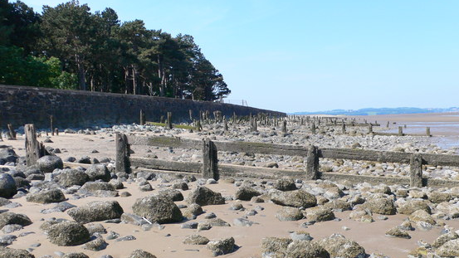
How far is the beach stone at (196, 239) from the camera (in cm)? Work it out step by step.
Endpoints: (183, 240), (209, 240)
Actual span ≈ 35.1 cm
Span in the image = 209 − 183 = 26 px
Focal length ≈ 410 px
Distance = focal length × actual span ÷ span in the image = 410 × 35.1 ÷ 26 = 553.5 cm
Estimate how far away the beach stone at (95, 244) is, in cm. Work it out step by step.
Endpoints: (84, 249), (104, 239)
Actual span ≈ 27.8 cm
Span in the image = √((104 − 84)² + (249 − 239)²) = 22 px
Distance = focal length × actual span ÷ span in the image = 410 × 27.8 ÷ 22 = 518.1 cm
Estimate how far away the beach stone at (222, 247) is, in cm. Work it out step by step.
Endpoints: (208, 249), (235, 243)
Actual span ≈ 35.6 cm
Span in the image = √((235 − 208)² + (249 − 243)²) = 28 px
Distance = focal length × actual span ÷ span in the image = 410 × 35.6 ÷ 28 = 521.3 cm
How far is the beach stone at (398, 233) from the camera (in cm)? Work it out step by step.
Endpoints: (385, 233), (411, 236)
Actual span ≈ 37.5 cm
Span in the image = √((411 − 385)² + (236 − 233)²) = 26 px
Distance = focal length × actual span ÷ span in the image = 410 × 37.5 ÷ 26 = 591.3 cm
